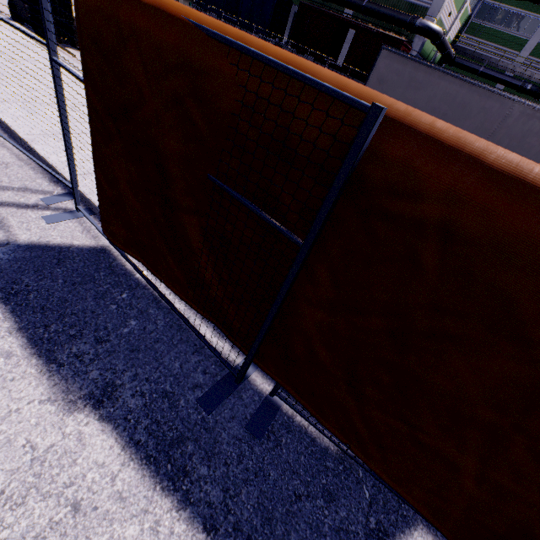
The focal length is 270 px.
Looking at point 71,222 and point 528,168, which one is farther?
point 71,222

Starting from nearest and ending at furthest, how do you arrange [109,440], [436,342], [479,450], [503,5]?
[436,342] < [479,450] < [109,440] < [503,5]

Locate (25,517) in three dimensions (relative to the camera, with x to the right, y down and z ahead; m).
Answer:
(-1.37, 1.39, 1.51)

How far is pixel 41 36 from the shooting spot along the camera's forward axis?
8.39m

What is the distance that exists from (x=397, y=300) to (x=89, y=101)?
98.2 inches

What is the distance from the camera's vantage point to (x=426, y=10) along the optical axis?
2470cm

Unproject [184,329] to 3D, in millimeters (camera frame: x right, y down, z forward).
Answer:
(-844, 586, 2660)

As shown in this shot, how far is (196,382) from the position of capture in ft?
7.64

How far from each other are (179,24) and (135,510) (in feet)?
9.07

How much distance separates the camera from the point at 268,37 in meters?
29.0

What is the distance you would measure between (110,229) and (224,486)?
94.3 inches

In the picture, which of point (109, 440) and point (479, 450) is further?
point (109, 440)

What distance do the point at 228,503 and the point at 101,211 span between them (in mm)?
2638

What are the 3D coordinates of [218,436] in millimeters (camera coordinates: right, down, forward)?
(-401, 1289, 2088)

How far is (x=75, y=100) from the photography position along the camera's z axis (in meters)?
5.40

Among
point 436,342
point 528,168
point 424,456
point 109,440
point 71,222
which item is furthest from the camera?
point 71,222

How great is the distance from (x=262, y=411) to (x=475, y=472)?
1.46m

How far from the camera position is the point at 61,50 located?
8.46 metres

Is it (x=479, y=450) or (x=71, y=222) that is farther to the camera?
(x=71, y=222)

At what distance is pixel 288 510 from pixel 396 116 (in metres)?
2.46

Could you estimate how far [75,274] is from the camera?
2.72m

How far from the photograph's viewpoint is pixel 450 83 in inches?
567

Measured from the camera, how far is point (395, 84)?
15.9m
